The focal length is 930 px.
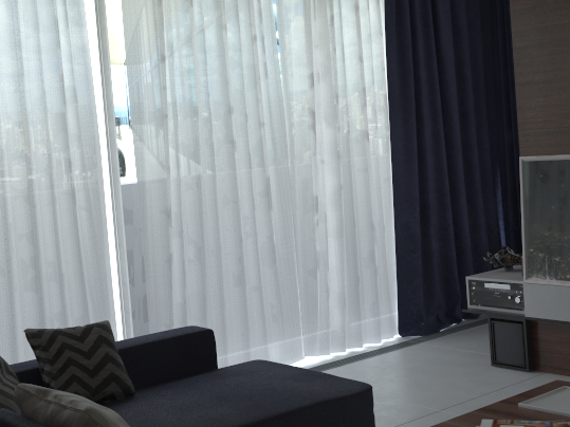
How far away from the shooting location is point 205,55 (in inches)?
210

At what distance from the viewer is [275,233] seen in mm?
5744

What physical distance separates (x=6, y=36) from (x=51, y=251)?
112cm

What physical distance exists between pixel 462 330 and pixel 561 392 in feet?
9.25

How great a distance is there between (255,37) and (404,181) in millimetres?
1581

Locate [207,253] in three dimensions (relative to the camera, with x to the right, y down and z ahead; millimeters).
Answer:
(-448, 230, 5403)

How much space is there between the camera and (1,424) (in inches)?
115

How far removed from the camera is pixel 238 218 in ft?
18.0

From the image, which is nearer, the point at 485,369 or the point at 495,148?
the point at 485,369

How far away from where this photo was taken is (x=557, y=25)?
5.06 metres

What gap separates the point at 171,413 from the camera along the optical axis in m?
3.79

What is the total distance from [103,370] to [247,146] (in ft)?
6.37

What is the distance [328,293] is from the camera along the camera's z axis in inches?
236

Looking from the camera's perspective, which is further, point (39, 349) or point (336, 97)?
point (336, 97)

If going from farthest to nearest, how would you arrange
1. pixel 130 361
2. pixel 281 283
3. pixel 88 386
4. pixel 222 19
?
pixel 281 283
pixel 222 19
pixel 130 361
pixel 88 386

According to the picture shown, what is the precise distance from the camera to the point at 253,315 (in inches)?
222

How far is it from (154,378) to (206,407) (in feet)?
2.01

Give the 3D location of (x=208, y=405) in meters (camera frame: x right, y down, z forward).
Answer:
(-0.32, 0.80, 3.91)

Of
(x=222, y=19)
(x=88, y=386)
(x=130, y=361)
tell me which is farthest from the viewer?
(x=222, y=19)

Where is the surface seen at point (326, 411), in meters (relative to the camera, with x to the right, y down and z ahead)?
(0.17, 0.84, 4.00)

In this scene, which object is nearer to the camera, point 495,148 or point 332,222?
point 332,222

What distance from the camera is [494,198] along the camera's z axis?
23.2 ft

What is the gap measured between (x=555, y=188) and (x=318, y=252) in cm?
148
